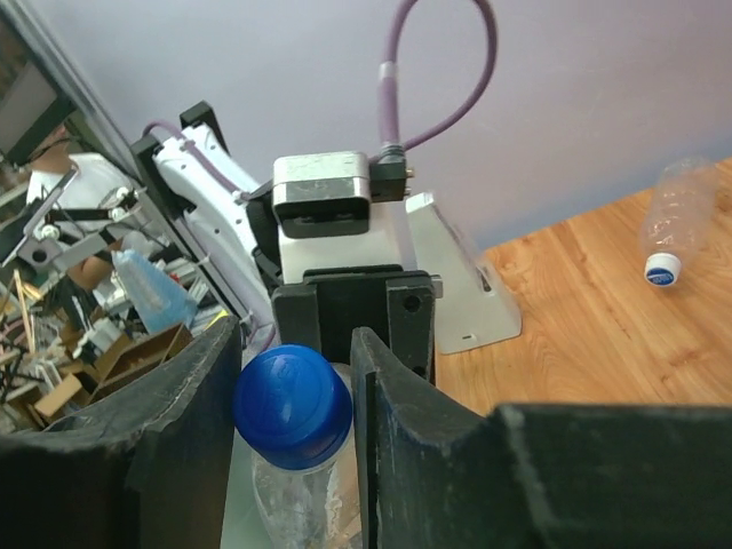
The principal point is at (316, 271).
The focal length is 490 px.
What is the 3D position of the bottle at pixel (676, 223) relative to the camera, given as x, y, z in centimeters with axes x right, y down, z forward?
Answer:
(40.3, -5.4, 54.4)
